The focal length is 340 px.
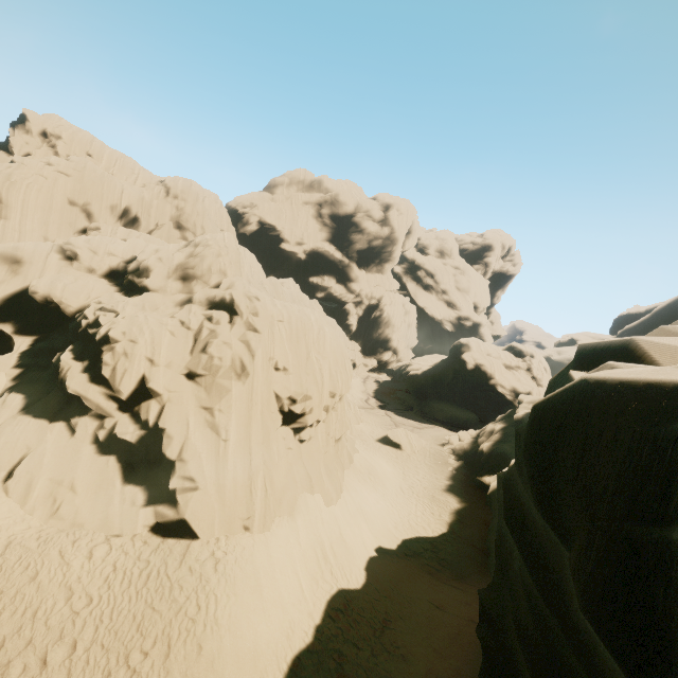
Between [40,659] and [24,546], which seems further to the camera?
[24,546]

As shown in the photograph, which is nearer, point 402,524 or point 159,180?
point 402,524

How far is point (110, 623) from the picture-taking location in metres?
8.77

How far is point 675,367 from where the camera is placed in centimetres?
208

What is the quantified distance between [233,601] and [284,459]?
7.29 m

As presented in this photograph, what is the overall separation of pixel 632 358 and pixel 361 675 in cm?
1134

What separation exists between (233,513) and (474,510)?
16836mm

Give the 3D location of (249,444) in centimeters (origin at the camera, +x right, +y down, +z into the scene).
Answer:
(-400, 471, 1515)

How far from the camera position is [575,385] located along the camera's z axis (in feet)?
7.84

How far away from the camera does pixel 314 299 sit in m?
63.7

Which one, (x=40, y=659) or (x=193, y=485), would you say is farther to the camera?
(x=193, y=485)

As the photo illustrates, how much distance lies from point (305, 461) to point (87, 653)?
10.5 m

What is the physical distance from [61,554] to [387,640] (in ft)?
33.8

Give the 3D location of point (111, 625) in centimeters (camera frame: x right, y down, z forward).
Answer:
(-585, 738, 873)

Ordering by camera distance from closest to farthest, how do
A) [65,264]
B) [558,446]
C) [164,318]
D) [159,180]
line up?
[558,446], [164,318], [65,264], [159,180]

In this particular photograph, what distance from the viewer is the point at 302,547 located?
13.6 meters

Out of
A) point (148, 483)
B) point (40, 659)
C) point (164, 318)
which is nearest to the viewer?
point (40, 659)

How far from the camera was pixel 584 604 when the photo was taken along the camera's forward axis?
196cm

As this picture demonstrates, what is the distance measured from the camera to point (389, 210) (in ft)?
238

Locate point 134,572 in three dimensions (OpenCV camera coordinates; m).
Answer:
(-6.13, 6.98, 10.13)

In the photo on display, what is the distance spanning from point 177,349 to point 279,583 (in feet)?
38.3

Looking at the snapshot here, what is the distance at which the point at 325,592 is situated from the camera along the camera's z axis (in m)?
12.2

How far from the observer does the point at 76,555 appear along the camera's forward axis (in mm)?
10219
